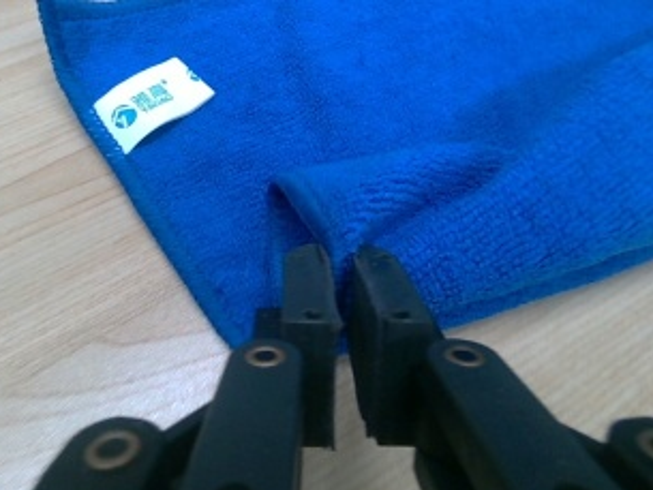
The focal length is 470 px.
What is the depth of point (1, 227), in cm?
13.0
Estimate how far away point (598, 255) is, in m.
0.125
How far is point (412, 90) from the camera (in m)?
0.159
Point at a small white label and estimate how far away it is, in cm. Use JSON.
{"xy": [165, 90], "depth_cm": 15.0}
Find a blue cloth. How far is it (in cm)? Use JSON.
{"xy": [499, 138], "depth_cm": 14.1}
